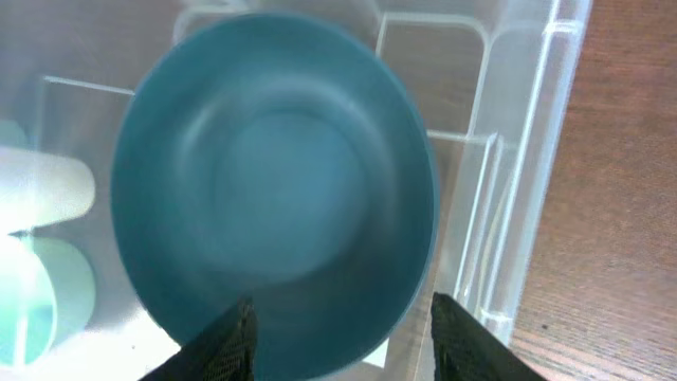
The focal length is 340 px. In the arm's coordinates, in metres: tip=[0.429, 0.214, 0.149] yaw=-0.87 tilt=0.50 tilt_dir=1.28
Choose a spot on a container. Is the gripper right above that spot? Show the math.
Container: pixel (480, 54)
Spot straight below the gripper: (391, 246)
Error right in the picture ≈ 0.052 m
Error up in the picture ≈ 0.121 m
Picture right, in the arm's axes = (cos(yaw), sin(yaw)) = (cos(-0.87), sin(-0.87)) = (0.645, -0.764)
Picture up, in the arm's axes = (-sin(yaw), cos(yaw)) = (0.764, 0.645)
Move = error right × picture right + error up × picture up = 0.052 × (0.645, -0.764) + 0.121 × (0.764, 0.645) = (0.126, 0.038) m
Goal = tip + move = (0.429, 0.214) + (0.126, 0.038) = (0.555, 0.252) m
Distance to move = √(0.126² + 0.038²) = 0.132 m
Lined up (within 0.02 m)? 0.132 ≥ 0.02, so no
